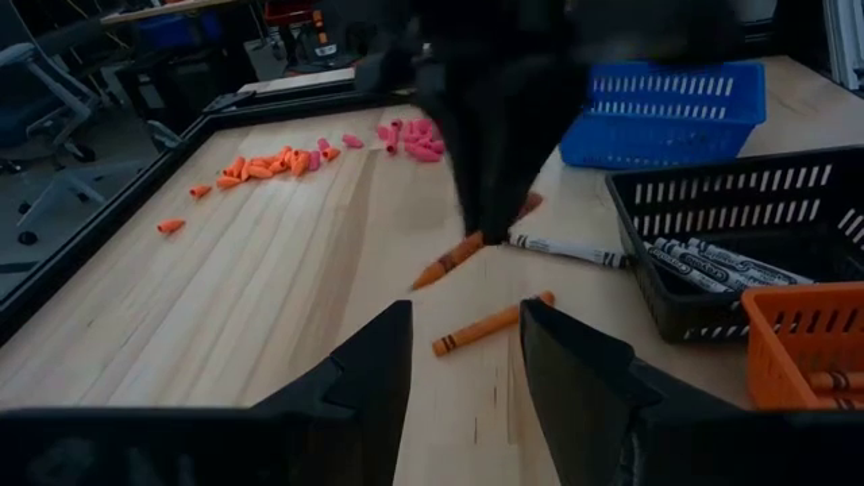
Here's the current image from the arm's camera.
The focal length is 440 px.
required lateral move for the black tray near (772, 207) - right
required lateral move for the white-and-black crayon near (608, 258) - right
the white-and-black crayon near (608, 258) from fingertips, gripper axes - 10.6 cm to the right, 5.2 cm down, 17.8 cm forward
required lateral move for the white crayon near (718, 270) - right
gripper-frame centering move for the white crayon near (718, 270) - 15.9 cm to the right, 4.7 cm down
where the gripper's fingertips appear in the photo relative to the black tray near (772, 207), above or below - below
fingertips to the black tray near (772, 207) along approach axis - 17.5 cm
